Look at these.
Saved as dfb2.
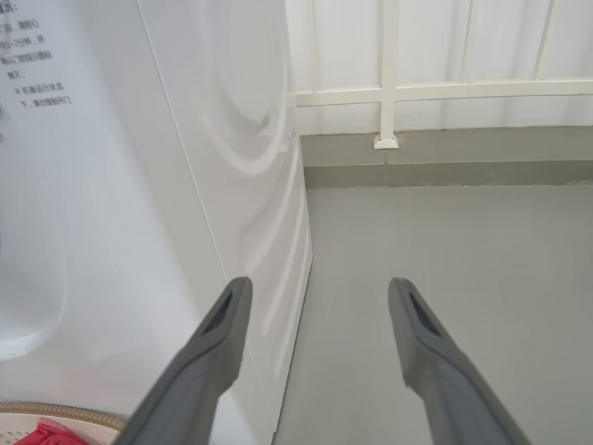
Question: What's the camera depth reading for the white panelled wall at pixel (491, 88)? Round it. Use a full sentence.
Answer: Measured from the camera, the white panelled wall at pixel (491, 88) is 101 centimetres away.

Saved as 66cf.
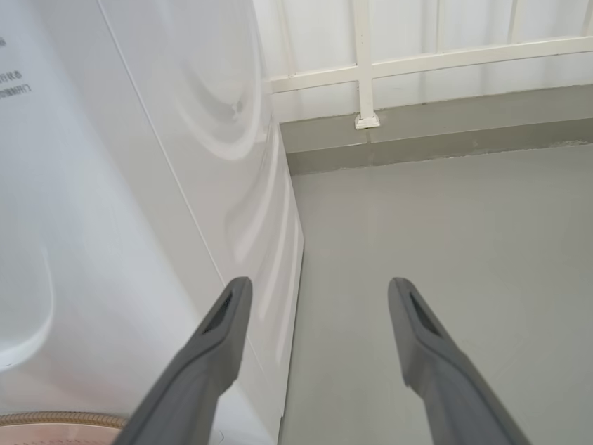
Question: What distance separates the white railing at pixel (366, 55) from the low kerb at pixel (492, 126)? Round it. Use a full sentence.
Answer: Taking depth into account, the white railing at pixel (366, 55) and the low kerb at pixel (492, 126) are 40 centimetres apart.

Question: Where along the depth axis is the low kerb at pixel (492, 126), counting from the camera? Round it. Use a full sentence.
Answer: Along the camera's viewing axis, the low kerb at pixel (492, 126) is 97 centimetres out.

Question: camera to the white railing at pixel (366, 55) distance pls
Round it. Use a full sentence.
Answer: From the lens, the white railing at pixel (366, 55) is about 102 centimetres away.

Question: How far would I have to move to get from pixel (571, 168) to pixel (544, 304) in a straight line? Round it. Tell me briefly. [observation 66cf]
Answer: Pixel (571, 168) and pixel (544, 304) sit about 50 centimetres from each other.

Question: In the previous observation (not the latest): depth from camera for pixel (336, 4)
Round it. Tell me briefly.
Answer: The range from the camera to pixel (336, 4) is 106 centimetres.

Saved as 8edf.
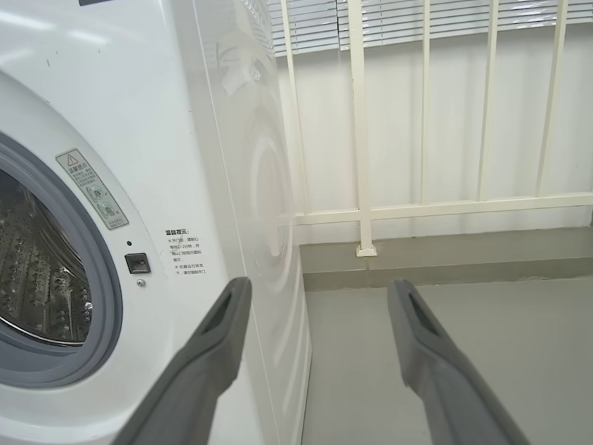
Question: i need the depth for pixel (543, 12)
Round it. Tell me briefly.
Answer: The depth at pixel (543, 12) is 108 centimetres.

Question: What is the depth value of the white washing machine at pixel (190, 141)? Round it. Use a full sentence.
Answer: Measured from the camera, the white washing machine at pixel (190, 141) is 30 centimetres away.

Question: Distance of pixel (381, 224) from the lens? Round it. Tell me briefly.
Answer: Measured from the camera, pixel (381, 224) is 142 centimetres away.

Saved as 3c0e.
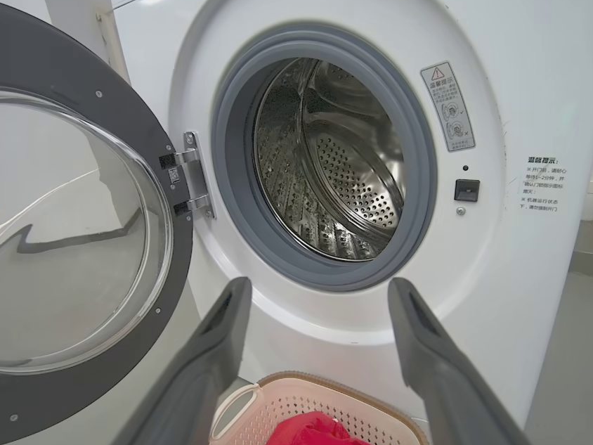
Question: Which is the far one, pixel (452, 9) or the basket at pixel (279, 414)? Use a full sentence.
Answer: Comparing how far pixel (452, 9) and the basket at pixel (279, 414) are from the camera, the farther is the basket at pixel (279, 414).

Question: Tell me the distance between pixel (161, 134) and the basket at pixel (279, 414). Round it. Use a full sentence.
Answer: The 3D distance between pixel (161, 134) and the basket at pixel (279, 414) comes to 49 centimetres.

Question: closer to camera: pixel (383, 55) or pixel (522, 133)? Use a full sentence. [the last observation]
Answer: Comparing pixel (383, 55) and pixel (522, 133), the smaller distance from the camera belongs to pixel (522, 133).

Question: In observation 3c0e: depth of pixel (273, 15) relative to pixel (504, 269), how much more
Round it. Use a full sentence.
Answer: The offset in depth of pixel (273, 15) relative to pixel (504, 269) is 8 centimetres.

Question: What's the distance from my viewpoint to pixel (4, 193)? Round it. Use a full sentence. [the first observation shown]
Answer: From where the picture was taken, pixel (4, 193) is about 24 centimetres away.

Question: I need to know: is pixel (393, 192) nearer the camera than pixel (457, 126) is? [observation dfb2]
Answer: yes

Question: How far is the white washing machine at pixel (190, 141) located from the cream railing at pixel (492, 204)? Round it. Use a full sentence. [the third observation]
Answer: The 3D distance between the white washing machine at pixel (190, 141) and the cream railing at pixel (492, 204) comes to 121 centimetres.

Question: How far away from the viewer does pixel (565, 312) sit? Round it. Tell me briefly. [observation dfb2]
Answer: Measured from the camera, pixel (565, 312) is 58 centimetres away.

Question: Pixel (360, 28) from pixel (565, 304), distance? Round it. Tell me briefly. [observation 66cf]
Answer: From pixel (360, 28) to pixel (565, 304) it is 84 centimetres.

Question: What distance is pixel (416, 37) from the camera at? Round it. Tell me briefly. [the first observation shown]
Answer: The camera sees pixel (416, 37) at a depth of 107 centimetres.

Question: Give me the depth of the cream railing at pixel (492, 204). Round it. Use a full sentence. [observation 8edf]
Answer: The z-distance from the camera to the cream railing at pixel (492, 204) is 122 centimetres.

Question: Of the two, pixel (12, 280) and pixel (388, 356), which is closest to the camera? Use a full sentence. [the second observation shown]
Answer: Between pixel (388, 356) and pixel (12, 280), the nearer to the camera turns out to be pixel (12, 280).

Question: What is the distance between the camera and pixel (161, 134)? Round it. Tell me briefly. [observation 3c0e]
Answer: The depth of pixel (161, 134) is 51 centimetres.

